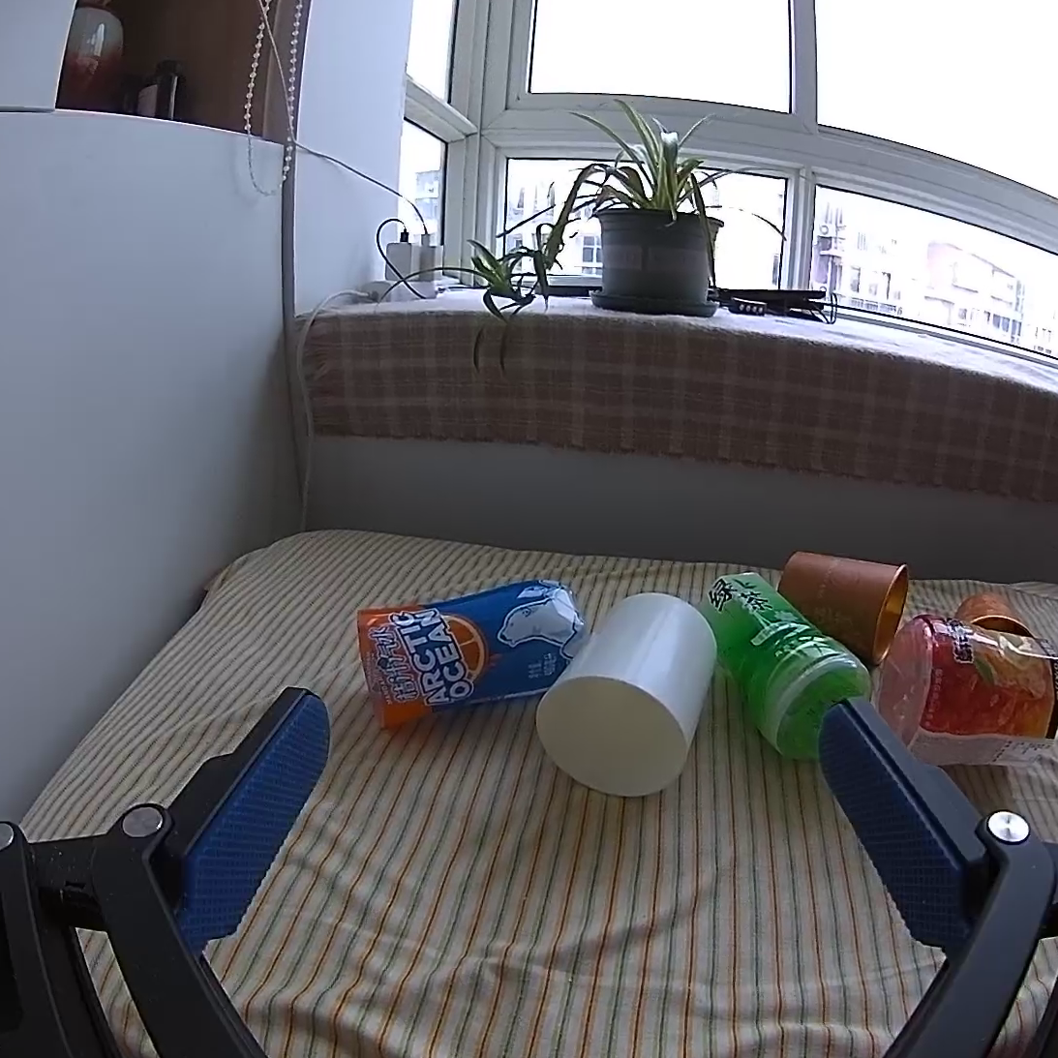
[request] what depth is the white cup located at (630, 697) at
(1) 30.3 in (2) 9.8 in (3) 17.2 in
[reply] 2
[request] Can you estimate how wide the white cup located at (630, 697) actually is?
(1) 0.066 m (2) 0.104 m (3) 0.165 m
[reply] 1
